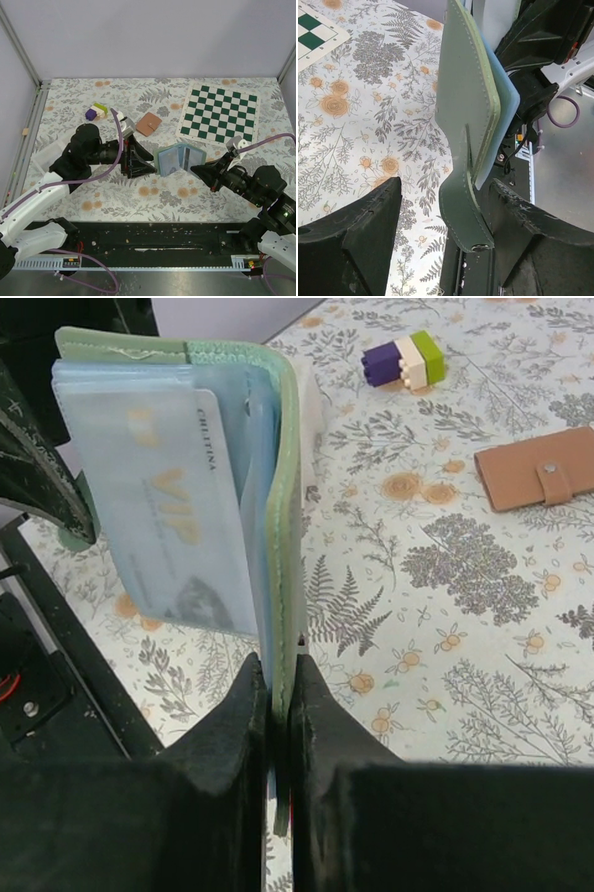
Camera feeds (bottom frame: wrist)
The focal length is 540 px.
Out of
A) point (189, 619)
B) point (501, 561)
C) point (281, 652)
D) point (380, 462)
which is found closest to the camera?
point (281, 652)

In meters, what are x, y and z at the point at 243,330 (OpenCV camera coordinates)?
(-0.087, -0.424, 0.858)

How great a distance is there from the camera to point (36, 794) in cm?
3.2

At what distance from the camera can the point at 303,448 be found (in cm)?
57.0

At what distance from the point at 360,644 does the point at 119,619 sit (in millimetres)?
255

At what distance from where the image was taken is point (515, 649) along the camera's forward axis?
1.348 ft

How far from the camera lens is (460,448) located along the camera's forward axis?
55.2 centimetres

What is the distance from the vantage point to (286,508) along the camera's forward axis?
96 millimetres

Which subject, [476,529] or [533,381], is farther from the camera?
[533,381]

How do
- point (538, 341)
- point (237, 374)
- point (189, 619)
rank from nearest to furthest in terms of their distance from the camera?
point (237, 374) < point (189, 619) < point (538, 341)

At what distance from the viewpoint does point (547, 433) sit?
1.741 ft

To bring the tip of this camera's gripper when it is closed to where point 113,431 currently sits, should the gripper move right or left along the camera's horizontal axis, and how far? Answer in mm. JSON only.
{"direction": "left", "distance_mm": 48}

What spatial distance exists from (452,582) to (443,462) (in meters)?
0.152

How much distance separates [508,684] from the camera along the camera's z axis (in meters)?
0.397

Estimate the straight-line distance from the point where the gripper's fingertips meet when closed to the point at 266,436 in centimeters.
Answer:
6.2

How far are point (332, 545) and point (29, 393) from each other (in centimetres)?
33.3

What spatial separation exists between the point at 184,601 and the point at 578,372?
55.9 cm

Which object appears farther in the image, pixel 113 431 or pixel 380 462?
pixel 380 462

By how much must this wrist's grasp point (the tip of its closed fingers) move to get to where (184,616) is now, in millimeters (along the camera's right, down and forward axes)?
(-36, -12, 44)

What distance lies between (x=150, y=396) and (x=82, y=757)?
1.318 feet

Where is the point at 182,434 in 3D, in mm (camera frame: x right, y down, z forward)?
(-31, -44, 146)

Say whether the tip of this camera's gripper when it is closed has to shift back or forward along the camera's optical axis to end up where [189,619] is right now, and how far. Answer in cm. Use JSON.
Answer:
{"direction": "forward", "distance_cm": 4.4}

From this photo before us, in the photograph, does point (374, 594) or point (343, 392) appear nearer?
point (374, 594)

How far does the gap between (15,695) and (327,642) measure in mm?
312

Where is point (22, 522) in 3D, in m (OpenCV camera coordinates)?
(-0.377, -0.100, 0.724)

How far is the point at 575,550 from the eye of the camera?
17.54 inches

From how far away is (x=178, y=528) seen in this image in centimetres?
16.8
